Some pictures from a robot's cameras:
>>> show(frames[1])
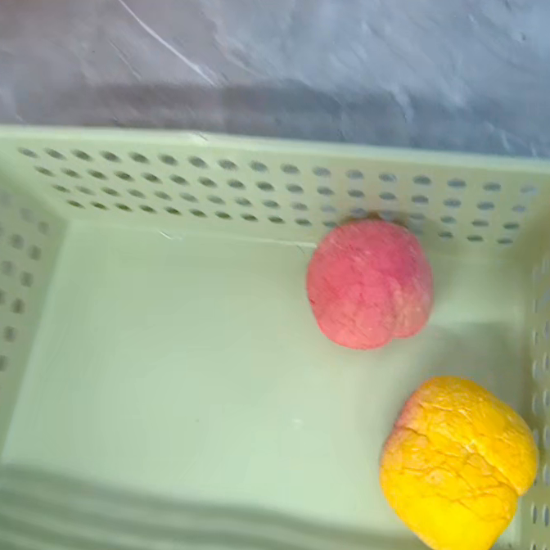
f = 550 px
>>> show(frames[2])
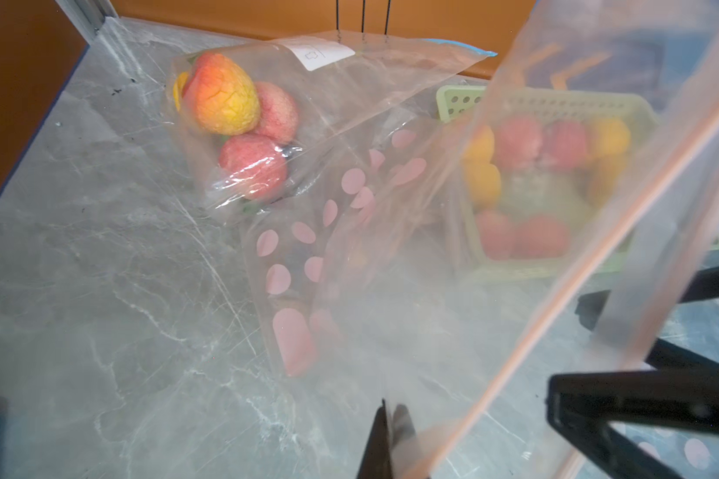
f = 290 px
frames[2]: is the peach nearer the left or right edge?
left
